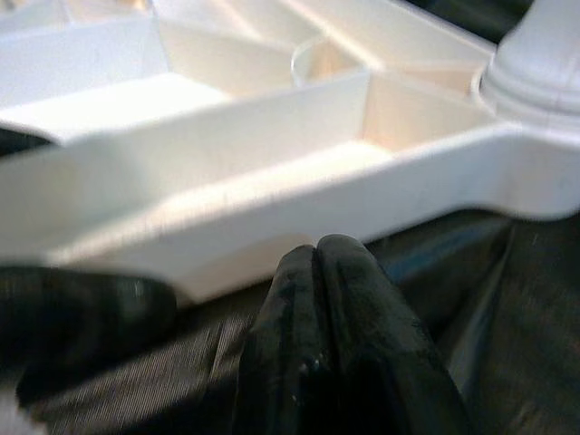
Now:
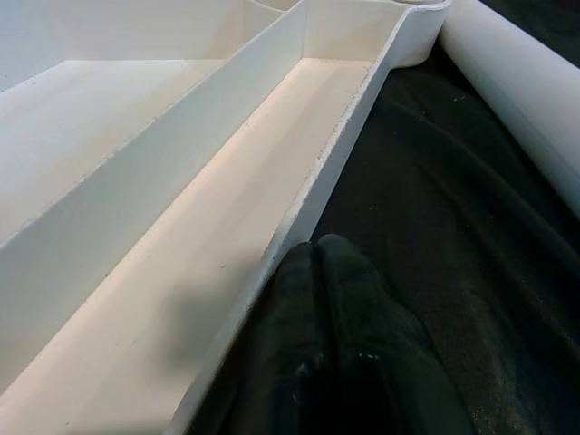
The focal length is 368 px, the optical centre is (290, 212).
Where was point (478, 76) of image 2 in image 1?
out of view
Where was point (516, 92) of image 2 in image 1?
out of view
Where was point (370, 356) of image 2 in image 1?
on the gripper
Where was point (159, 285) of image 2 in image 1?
hidden
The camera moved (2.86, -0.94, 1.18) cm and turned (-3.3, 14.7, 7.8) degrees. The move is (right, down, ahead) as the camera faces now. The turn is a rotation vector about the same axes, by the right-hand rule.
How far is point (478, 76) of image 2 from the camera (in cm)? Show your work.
Same point in image 1: out of view, so can't triangulate
Depth by eye ~ 21.6 cm
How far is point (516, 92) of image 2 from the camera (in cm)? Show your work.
Same point in image 1: out of view, so can't triangulate
Depth by eye ~ 18.8 cm
